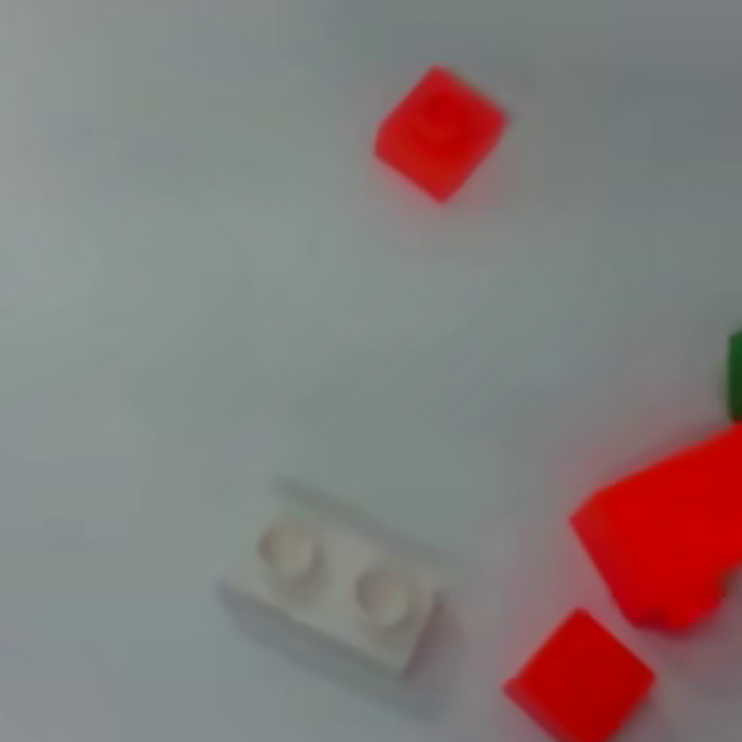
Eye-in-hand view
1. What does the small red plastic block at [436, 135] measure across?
~1.6 centimetres.
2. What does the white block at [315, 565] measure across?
~1.8 centimetres.
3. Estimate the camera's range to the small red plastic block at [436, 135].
~25.6 centimetres.
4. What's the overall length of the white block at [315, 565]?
~2.9 centimetres.
